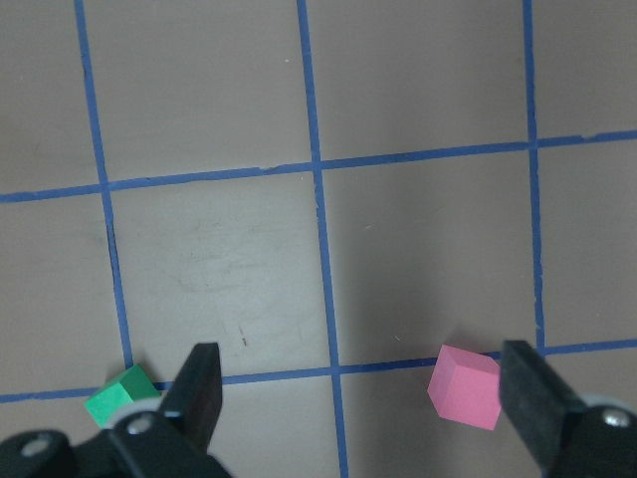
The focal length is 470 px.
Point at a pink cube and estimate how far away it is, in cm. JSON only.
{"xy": [465, 380], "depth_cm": 46.9}
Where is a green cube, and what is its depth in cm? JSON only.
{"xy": [131, 385], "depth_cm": 50.7}
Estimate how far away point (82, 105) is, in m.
0.504
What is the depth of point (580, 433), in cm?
9.5
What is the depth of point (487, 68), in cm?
49.9
